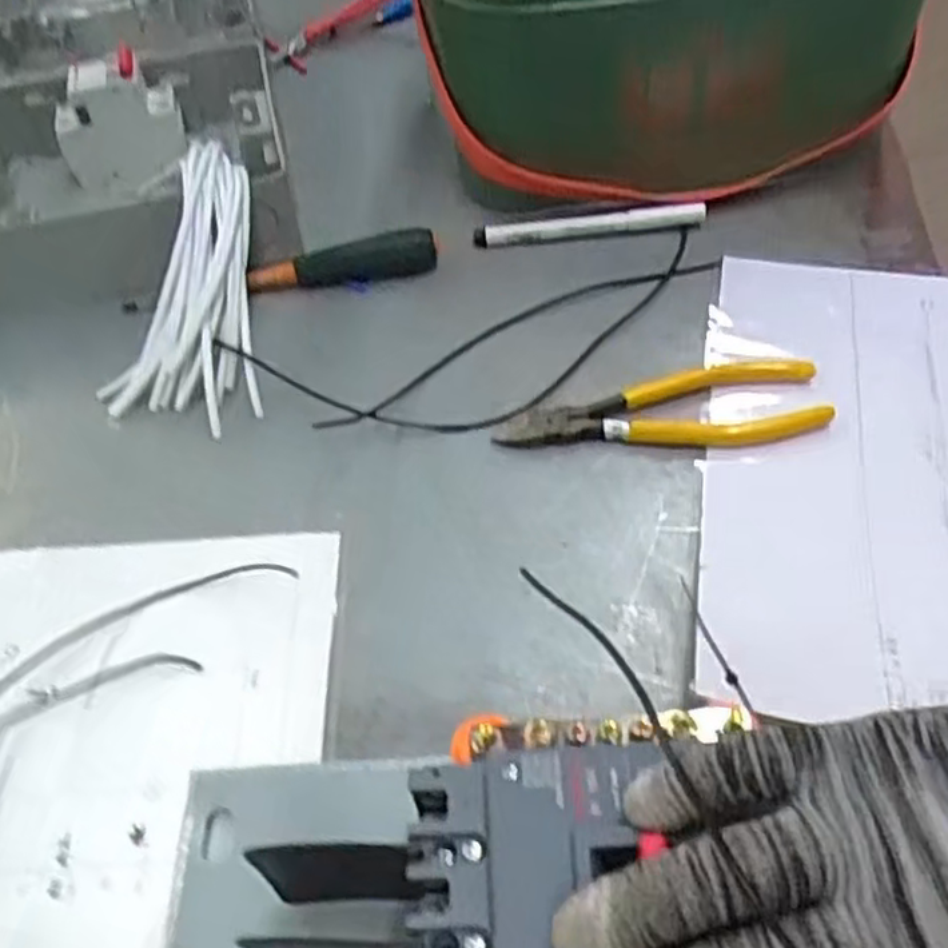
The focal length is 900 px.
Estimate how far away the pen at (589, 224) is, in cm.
55.9
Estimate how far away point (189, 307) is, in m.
0.481
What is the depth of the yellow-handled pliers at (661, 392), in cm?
45.8
